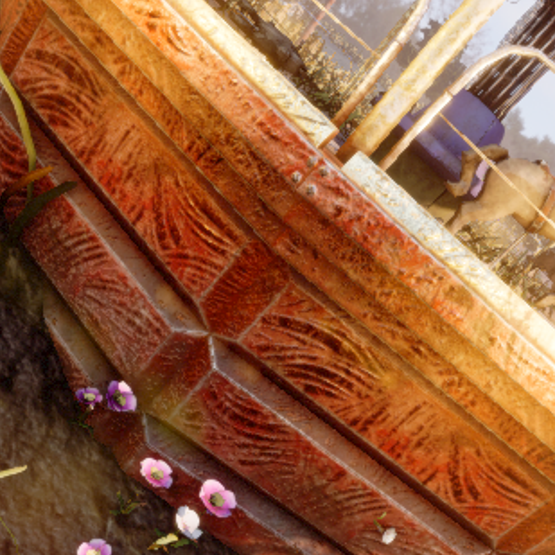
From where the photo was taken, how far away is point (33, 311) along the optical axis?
114 inches

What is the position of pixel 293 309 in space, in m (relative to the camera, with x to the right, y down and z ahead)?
(0.07, 0.15, 2.40)

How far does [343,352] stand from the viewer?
244 centimetres

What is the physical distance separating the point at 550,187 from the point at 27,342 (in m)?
2.57

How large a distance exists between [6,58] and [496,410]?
9.86ft

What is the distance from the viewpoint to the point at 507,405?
7.06 ft

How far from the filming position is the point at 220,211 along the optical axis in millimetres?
2470

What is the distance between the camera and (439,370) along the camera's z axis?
2.27 m

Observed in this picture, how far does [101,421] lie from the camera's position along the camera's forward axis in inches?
107

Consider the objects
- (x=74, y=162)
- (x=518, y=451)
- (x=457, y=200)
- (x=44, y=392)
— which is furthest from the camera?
(x=457, y=200)

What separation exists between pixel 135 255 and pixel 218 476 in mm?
1133

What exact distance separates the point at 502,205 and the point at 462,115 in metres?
2.64

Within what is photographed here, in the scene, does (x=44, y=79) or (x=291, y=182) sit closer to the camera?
(x=291, y=182)

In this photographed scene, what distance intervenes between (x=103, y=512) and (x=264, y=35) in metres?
3.79

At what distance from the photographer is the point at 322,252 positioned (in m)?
2.04

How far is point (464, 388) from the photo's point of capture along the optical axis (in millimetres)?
2283

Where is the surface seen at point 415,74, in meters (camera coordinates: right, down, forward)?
(0.46, -0.65, 1.98)

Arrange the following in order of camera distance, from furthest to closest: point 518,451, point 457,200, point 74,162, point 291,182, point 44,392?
1. point 457,200
2. point 74,162
3. point 44,392
4. point 518,451
5. point 291,182

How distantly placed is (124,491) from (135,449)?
196 mm

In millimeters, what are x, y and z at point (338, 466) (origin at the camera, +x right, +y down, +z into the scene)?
(289, 896, 2610)

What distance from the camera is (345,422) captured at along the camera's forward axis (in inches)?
100

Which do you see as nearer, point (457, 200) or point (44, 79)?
point (44, 79)

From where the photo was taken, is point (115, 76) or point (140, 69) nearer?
point (140, 69)
